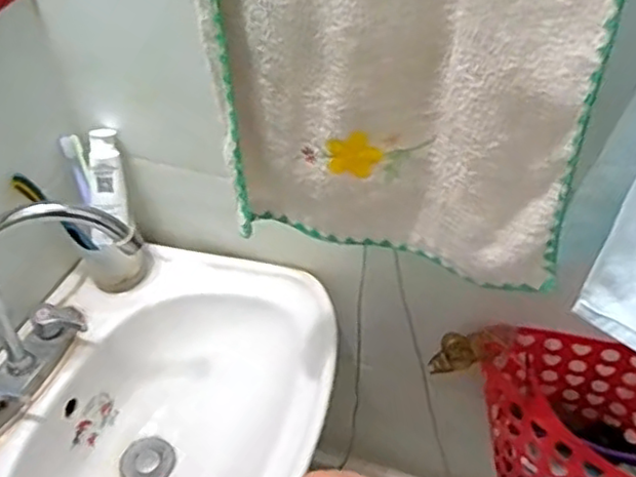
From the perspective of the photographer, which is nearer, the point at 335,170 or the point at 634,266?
the point at 634,266

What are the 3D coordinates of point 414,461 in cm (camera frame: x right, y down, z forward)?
(17.0, 39.1, 120.6)

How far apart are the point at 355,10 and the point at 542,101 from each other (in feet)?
0.42

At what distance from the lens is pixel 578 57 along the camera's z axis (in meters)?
0.40

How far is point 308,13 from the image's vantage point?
446 mm

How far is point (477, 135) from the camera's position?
0.45 meters

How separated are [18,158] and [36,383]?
0.25 meters

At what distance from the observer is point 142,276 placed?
871mm

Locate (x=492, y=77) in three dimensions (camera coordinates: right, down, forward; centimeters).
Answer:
(10.6, -9.8, 41.3)

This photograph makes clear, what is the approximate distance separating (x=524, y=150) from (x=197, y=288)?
1.725 ft

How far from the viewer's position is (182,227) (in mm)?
908

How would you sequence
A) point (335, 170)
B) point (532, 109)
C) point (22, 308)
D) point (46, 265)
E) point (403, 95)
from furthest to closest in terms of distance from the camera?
point (46, 265)
point (22, 308)
point (335, 170)
point (403, 95)
point (532, 109)

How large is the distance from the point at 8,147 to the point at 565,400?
2.392 ft

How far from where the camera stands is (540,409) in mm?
708

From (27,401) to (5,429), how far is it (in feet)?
0.11

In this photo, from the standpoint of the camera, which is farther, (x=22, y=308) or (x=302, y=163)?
(x=22, y=308)

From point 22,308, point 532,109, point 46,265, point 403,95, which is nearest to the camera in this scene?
point 532,109

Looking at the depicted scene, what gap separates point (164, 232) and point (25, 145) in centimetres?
23.7

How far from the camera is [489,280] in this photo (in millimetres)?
543

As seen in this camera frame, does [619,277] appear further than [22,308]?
No

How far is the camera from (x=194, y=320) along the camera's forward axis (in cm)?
85.8

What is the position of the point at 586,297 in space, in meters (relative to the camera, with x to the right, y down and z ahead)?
(0.199, 0.044, 0.508)

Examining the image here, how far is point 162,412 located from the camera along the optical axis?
0.85 m
